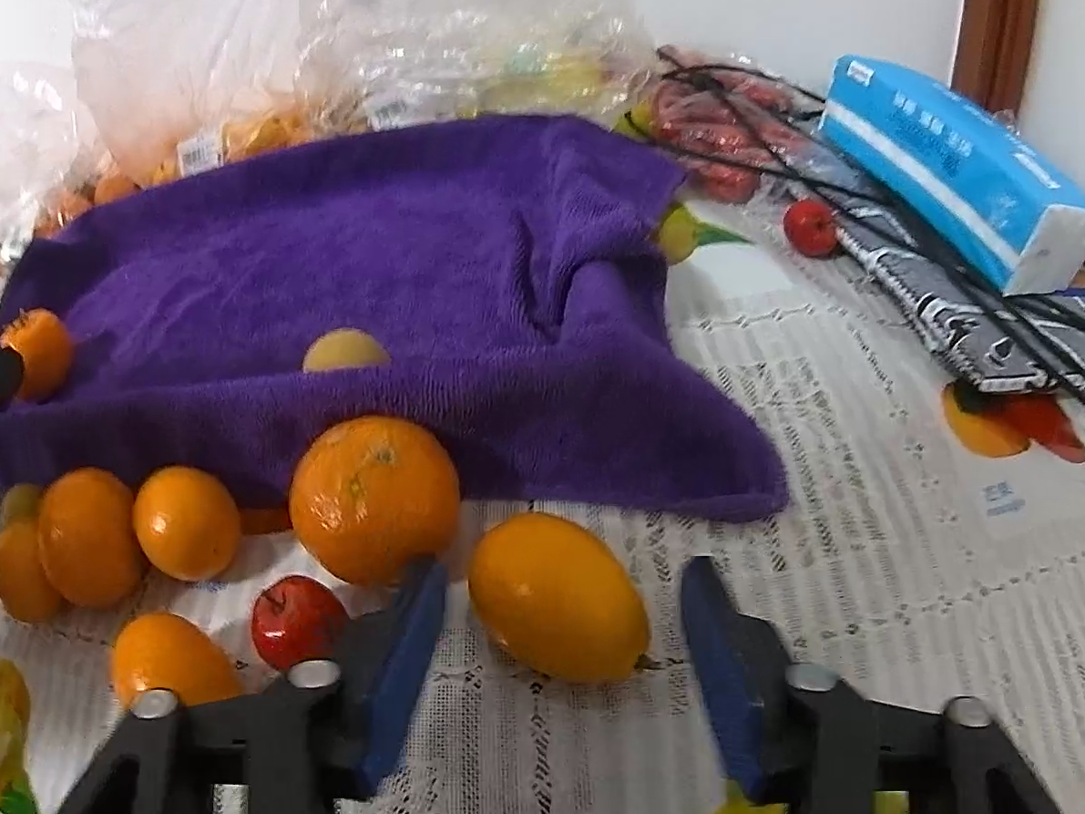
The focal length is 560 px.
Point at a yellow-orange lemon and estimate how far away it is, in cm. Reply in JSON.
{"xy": [557, 598], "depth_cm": 10.8}
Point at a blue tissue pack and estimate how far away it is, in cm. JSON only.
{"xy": [957, 171], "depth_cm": 19.7}
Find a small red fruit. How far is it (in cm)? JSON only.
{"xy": [300, 621], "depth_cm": 11.1}
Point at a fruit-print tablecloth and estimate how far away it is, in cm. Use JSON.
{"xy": [916, 534], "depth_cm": 13.7}
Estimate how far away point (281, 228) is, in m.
0.266
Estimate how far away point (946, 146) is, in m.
0.197
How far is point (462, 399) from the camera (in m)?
0.134
